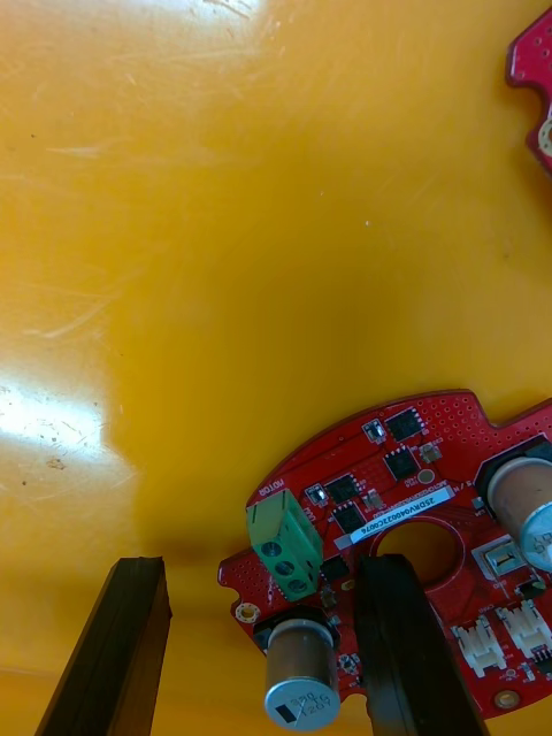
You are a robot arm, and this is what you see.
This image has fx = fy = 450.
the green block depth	3.6 in
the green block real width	0.5 in
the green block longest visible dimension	0.9 in
